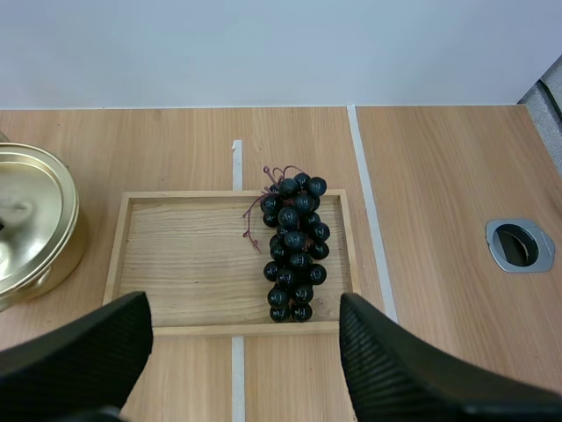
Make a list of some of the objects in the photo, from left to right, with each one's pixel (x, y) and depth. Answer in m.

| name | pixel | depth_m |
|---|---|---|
| gold metal pot | [44, 231] | 0.317 |
| wooden tray | [193, 262] | 0.374 |
| black grape bunch | [290, 205] | 0.352 |

